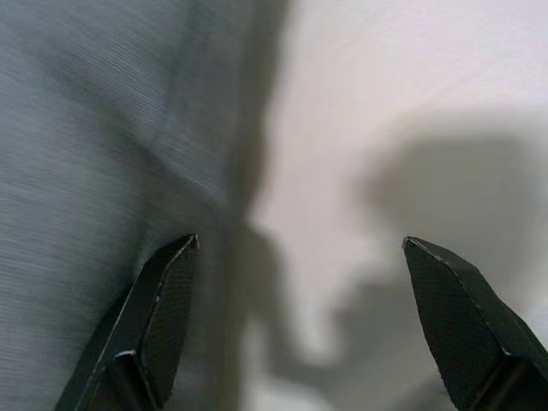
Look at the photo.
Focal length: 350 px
depth of the sheet @ (410,128):
6 inches
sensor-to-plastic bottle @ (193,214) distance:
not in frame
depth at the grey fabric @ (102,154):
3 inches
depth at the spot at pixel (187,63):
4 inches
